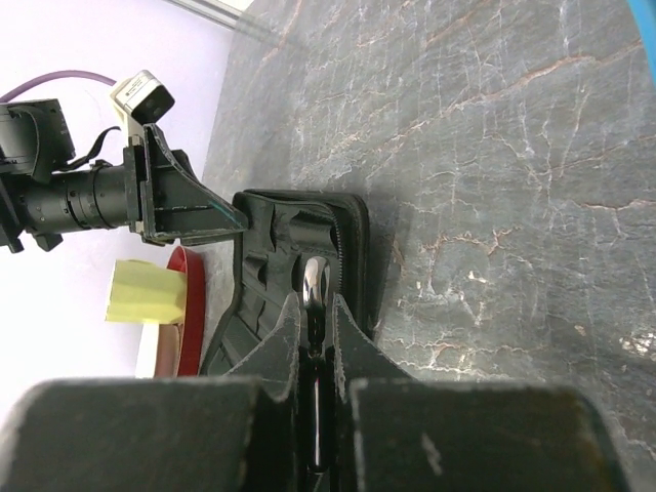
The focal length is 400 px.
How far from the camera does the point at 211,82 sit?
772 millimetres

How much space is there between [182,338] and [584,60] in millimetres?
491

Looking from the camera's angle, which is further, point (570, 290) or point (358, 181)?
point (358, 181)

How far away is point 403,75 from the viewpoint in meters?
0.233

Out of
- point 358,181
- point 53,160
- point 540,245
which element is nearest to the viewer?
point 540,245

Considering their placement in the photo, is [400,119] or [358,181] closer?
[400,119]

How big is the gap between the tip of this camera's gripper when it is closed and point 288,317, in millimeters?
30

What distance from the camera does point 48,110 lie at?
33.8cm

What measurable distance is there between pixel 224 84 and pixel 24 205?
16.70 inches

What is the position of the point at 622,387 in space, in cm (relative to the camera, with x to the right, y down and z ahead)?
(8.5, 4.0, 11.3)

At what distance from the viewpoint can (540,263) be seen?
14.1 cm

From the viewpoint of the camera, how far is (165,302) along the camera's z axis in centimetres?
53.6

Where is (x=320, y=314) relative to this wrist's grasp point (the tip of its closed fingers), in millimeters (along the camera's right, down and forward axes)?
(0, -1, -32)

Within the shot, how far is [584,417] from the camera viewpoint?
0.107ft

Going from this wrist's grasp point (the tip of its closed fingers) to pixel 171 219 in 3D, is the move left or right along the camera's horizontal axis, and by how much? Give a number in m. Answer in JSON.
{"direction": "left", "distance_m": 0.134}

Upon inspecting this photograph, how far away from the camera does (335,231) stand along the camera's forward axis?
0.233 meters

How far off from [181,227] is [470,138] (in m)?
0.261

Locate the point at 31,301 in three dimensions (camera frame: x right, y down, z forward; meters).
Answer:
(-0.528, 0.098, 0.711)

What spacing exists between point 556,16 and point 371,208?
12.4cm

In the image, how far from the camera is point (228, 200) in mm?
534

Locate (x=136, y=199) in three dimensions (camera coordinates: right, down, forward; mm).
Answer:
(-163, -41, 343)

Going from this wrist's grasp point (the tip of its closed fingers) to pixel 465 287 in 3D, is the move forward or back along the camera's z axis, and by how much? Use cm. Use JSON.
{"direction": "forward", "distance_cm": 1.9}

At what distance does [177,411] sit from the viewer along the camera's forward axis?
3.3 centimetres

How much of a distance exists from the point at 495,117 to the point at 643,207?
0.072m

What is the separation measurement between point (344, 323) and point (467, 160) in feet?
0.355

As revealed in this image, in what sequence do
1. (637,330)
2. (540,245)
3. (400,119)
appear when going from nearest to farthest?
(637,330) < (540,245) < (400,119)

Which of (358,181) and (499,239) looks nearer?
(499,239)
